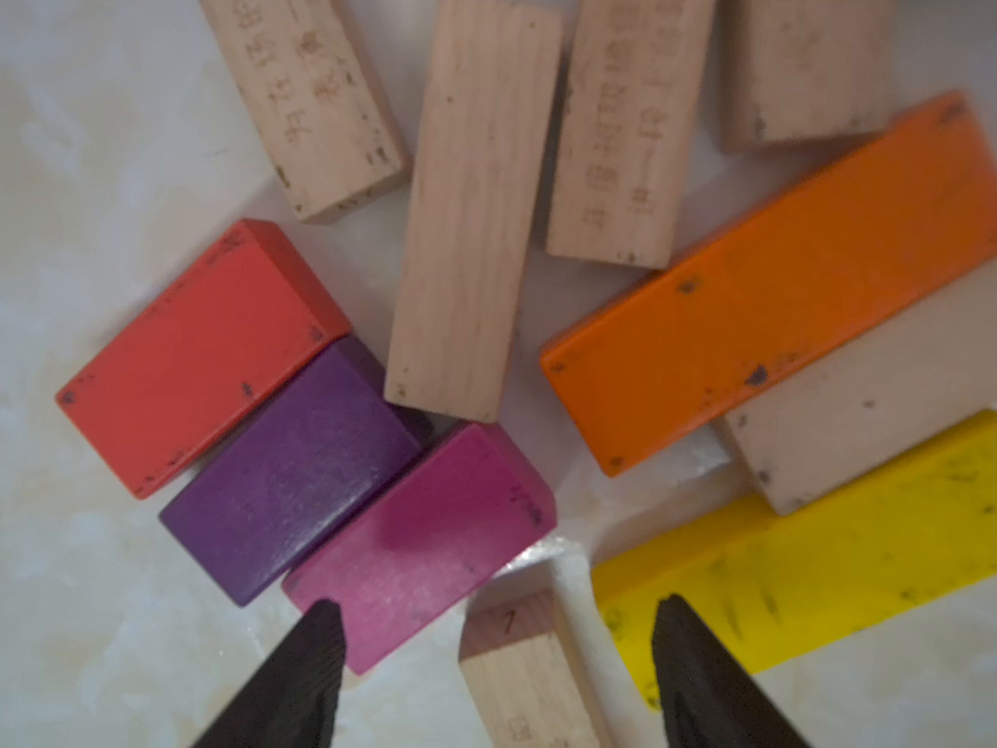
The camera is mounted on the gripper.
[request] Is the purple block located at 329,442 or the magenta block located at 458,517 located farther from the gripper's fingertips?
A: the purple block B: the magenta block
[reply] A
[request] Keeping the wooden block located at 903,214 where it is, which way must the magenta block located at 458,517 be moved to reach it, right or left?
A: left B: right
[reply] B
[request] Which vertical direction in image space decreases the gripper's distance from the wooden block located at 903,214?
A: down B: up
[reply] B
